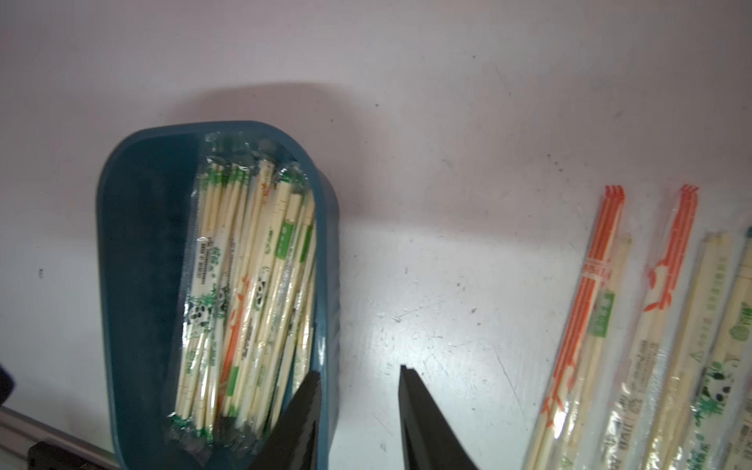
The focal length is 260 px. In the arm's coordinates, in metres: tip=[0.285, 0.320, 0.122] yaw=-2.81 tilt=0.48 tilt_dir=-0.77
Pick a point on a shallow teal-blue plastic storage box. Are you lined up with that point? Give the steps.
Shallow teal-blue plastic storage box: at (150, 167)
Where the gripper would land: (399, 301)
Error right in the picture ≈ -0.176 m
Error up in the picture ≈ 0.091 m
Picture right, in the arm's axes = (cos(yaw), sin(yaw)) = (cos(-2.81), sin(-2.81)) = (-0.946, -0.326)
Picture up, in the arm's axes = (-sin(yaw), cos(yaw)) = (0.326, -0.946)
Move = error right × picture right + error up × picture up = -0.176 × (-0.946, -0.326) + 0.091 × (0.326, -0.946) = (0.196, -0.029) m
New position = tip + move = (0.285, 0.320) + (0.196, -0.029) = (0.481, 0.291) m
Distance to move = √(0.196² + (-0.029)²) = 0.198 m
Lined up (within 0.02 m)? 0.198 ≥ 0.02, so no
